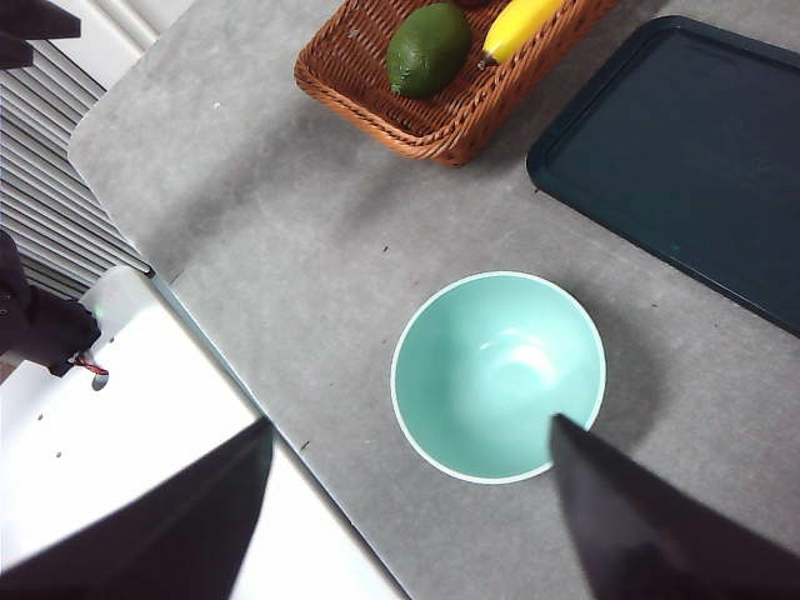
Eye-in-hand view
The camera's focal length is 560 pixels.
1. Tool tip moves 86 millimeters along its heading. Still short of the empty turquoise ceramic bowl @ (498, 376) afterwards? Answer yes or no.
yes
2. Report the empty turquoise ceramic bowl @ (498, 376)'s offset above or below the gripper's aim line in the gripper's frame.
down by 104 millimeters
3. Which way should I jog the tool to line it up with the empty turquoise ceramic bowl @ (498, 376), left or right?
right
